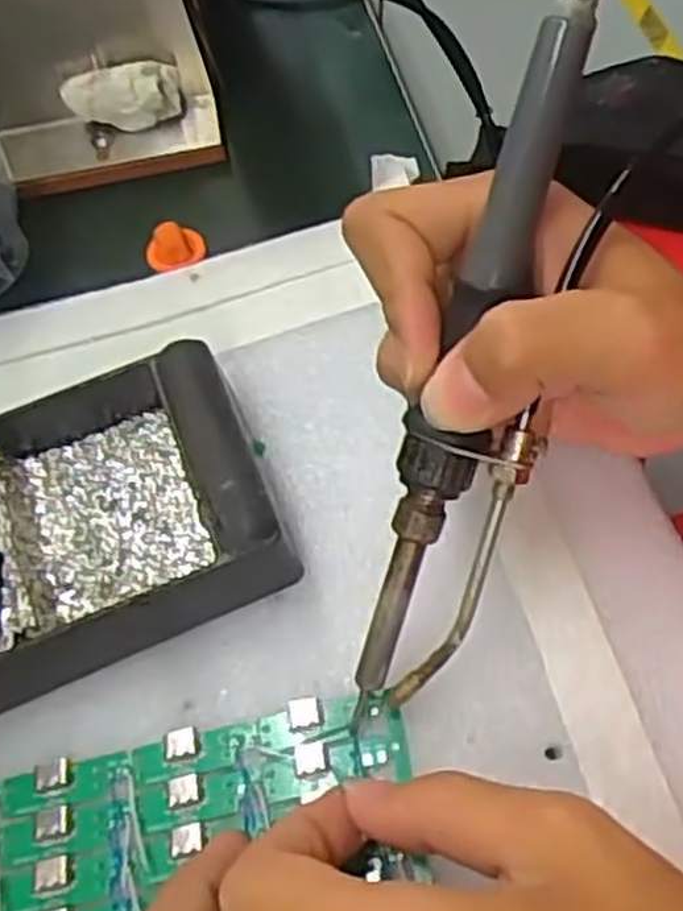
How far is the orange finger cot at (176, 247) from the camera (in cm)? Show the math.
Opposite edges: (145, 250), (208, 249)
Real span ≈ 2.3 cm
Apparent span = √((208 - 145)² + (250 - 249)²) = 63 px
Focal length ≈ 940 px
Distance from the camera = focal length · real span / apparent span = 940 · 2.3 / 63 = 34.3 cm
